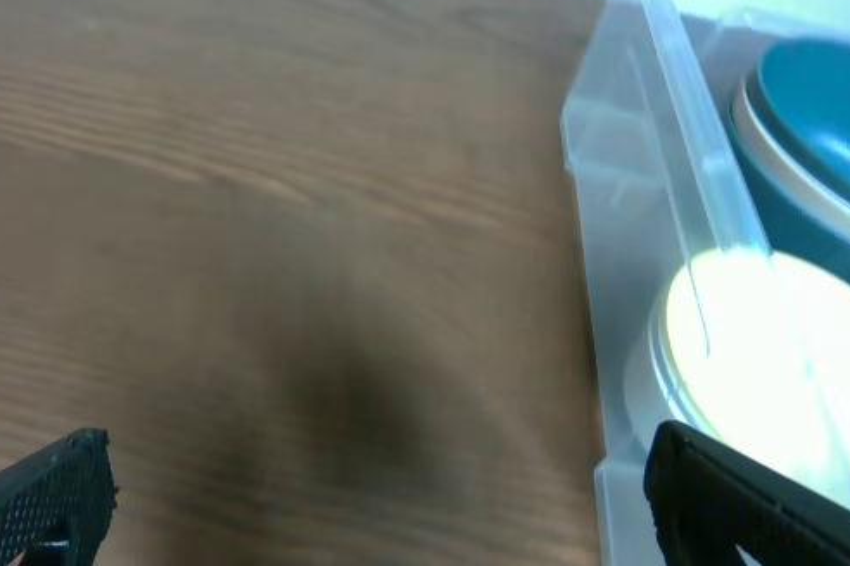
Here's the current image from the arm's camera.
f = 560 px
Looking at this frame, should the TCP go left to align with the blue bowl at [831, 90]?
No
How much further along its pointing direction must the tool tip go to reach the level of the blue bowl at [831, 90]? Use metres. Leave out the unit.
0.300
